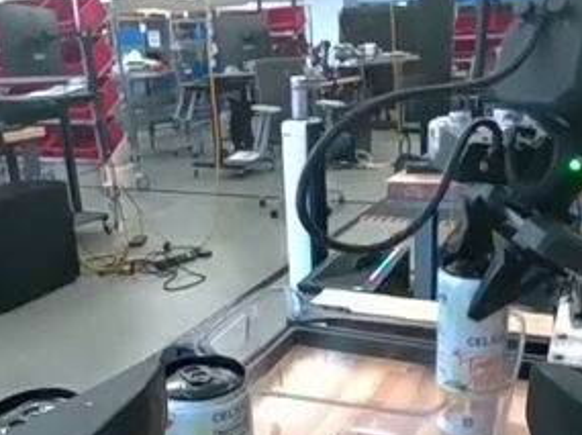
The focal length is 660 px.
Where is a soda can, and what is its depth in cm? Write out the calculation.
Pixel: (476, 378)
Edge pixels: (438, 353), (507, 353)
Apparent size = 507 - 438 = 69 px
Real size ~ 5.2 cm
Depth = focal length * real size / apparent size = 660 * 5.2 / 69 = 49.7 cm
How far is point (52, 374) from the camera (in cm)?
273.6
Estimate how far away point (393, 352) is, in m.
0.746
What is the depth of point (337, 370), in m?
0.716
